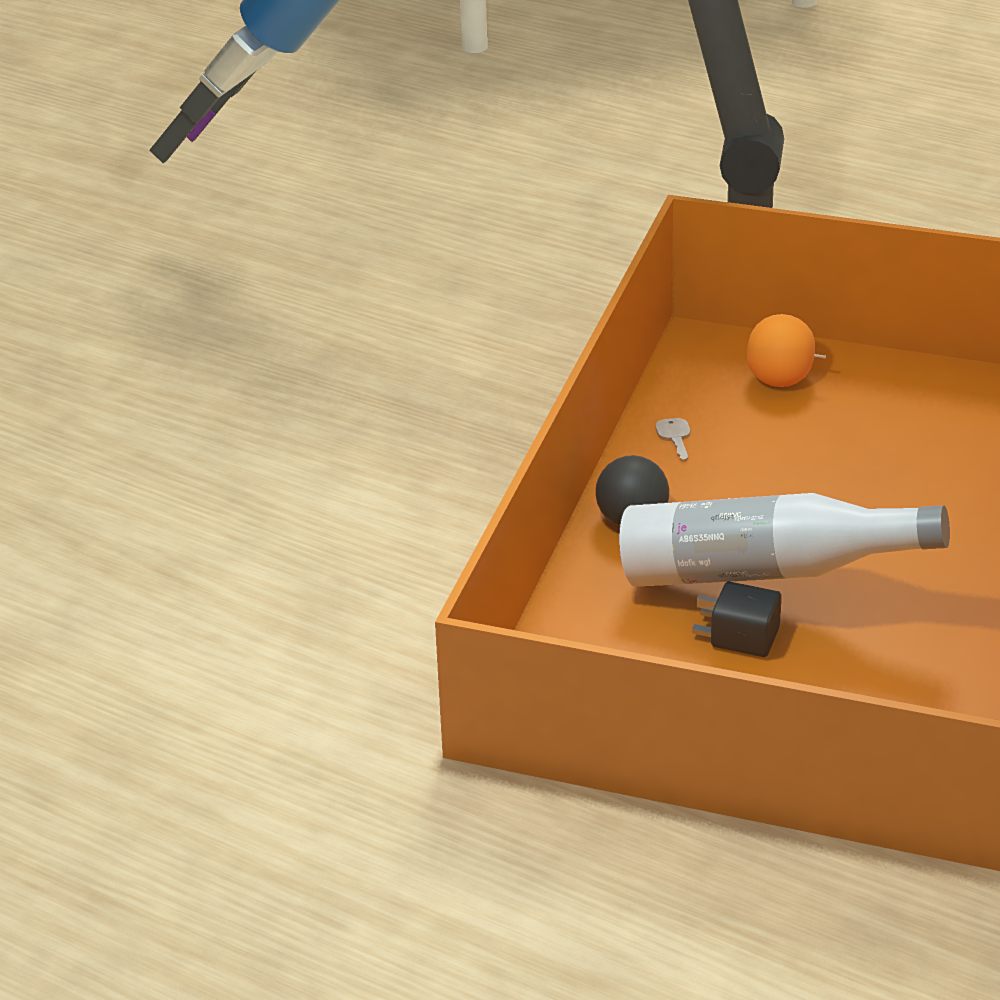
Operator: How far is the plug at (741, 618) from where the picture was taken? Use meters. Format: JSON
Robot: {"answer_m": 1.61}
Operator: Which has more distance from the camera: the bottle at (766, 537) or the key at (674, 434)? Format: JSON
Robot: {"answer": "key"}
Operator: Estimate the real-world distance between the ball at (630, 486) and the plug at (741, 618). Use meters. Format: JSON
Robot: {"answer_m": 0.16}
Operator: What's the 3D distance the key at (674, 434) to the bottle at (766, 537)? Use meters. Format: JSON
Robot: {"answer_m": 0.26}
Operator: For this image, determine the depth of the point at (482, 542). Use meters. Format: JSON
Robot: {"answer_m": 1.55}
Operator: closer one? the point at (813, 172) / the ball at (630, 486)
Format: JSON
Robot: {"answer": "ball at (630, 486)"}
